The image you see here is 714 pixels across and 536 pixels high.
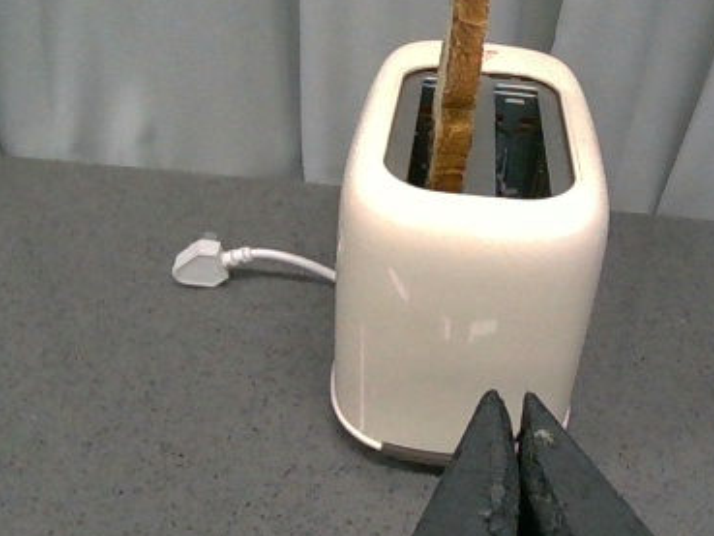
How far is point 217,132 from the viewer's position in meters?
0.67

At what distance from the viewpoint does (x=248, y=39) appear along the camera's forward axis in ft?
2.02

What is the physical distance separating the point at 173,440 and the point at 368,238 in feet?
0.58

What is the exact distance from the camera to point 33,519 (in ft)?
1.30

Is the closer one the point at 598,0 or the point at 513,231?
the point at 513,231

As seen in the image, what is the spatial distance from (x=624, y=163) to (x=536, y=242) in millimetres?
331

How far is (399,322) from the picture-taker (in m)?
0.36

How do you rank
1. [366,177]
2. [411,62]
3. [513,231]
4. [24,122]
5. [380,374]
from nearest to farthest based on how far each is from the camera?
[513,231] → [366,177] → [380,374] → [411,62] → [24,122]

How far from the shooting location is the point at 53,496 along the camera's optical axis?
0.41 m

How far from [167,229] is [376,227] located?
309mm

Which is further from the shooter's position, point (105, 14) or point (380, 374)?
point (105, 14)

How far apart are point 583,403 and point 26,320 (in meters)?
0.36

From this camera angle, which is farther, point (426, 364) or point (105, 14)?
point (105, 14)

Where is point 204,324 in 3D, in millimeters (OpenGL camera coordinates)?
(-99, -37, -518)

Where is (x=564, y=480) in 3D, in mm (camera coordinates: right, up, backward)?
(21, -22, -78)

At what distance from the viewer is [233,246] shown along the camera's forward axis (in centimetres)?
59.1

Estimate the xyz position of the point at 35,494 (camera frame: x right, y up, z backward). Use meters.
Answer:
(-0.164, -0.116, -0.408)

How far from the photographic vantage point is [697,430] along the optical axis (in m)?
0.44

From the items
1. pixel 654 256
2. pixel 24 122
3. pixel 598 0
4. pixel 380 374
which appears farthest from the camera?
pixel 24 122

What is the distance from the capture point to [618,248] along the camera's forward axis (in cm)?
59.9

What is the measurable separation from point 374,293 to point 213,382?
0.16 m

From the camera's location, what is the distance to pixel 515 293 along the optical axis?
343mm

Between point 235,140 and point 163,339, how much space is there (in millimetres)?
226
